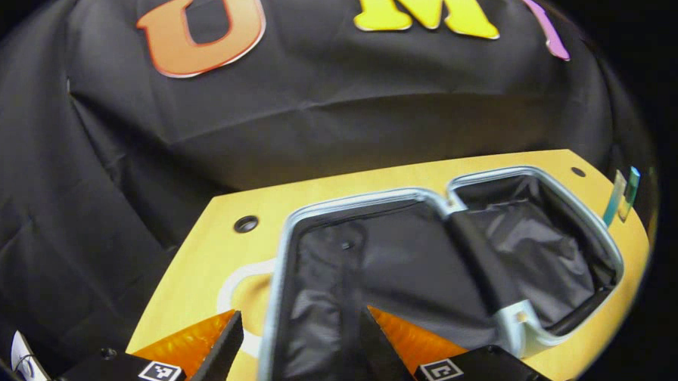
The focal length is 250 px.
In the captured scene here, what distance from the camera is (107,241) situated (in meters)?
0.363

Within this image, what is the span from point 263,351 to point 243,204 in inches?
14.60

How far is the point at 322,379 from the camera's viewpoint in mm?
132

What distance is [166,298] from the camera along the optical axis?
24.5 cm

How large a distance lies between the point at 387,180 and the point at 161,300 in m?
0.467

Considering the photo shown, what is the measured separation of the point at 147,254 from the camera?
452mm

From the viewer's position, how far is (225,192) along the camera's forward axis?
0.523 meters

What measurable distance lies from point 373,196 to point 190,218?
1.658ft

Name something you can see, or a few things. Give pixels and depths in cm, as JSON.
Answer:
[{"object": "suitcase", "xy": [427, 277], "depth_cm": 21.8}, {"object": "yellow tabletop", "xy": [200, 262], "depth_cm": 31.4}]

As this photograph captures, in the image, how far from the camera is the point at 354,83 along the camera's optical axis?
0.414 metres

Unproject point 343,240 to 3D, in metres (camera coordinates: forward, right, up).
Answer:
(0.287, 0.006, -0.068)

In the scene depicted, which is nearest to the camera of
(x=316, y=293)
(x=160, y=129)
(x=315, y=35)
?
(x=316, y=293)

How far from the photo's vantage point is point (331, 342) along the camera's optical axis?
0.546 feet

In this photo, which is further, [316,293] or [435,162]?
[435,162]

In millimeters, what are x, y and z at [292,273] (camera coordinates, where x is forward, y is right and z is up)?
(245, -50, -103)

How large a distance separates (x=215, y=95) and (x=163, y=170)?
25.2cm

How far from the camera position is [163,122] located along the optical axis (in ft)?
1.350

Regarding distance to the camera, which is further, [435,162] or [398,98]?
[435,162]
